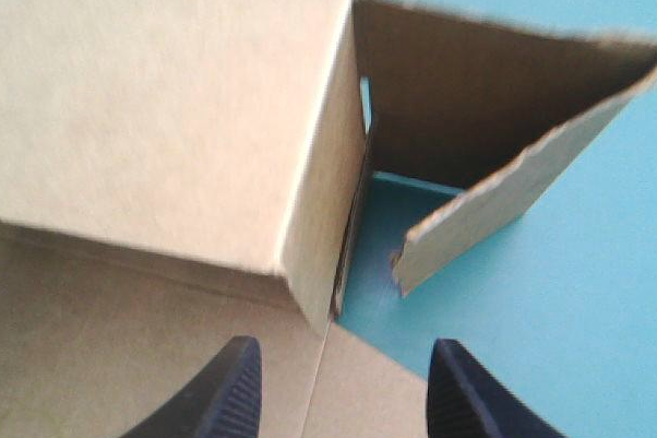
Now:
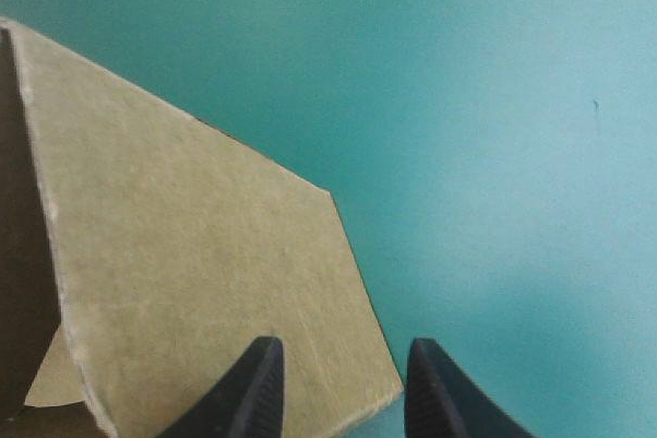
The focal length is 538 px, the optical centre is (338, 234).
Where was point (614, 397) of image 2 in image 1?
[514, 292]
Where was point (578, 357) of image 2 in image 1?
[489, 269]
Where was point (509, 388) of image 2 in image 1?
[446, 294]
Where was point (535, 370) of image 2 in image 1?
[462, 280]
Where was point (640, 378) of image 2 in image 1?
[528, 278]
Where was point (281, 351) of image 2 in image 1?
on the gripper
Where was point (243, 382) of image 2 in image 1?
on the gripper
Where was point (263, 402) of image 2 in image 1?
on the gripper
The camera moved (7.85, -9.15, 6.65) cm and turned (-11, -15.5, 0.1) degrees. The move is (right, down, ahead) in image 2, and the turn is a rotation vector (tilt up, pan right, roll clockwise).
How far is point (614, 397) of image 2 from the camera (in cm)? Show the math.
In image 1: (514, 292)
Lens distortion: small
With the camera's turn undone = (514, 292) rotated by (11, 15.5, -0.1) degrees = (695, 188)
Shift in y = 188 - 397 = -209 px
Pixels from centre = 188 - 234 = -46 px
Depth = (focal length * move down - pixels from centre * move ahead) / shift = (538 * (-9.15) - (-46) * 6.65) / (-209) = (-4922.7 - (-305.9)) / (-209) = -4616.8 / (-209) = 22.1 cm
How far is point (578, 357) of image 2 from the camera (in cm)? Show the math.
In image 1: (489, 269)
Lens distortion: small
With the camera's turn undone = (489, 269) rotated by (11, 15.5, -0.1) degrees = (666, 162)
Shift in y = 162 - 357 = -195 px
Pixels from centre = 162 - 234 = -72 px
Depth = (focal length * move down - pixels from centre * move ahead) / shift = (538 * (-9.15) - (-72) * 6.65) / (-195) = (-4922.7 - (-478.8)) / (-195) = -4443.9 / (-195) = 22.8 cm
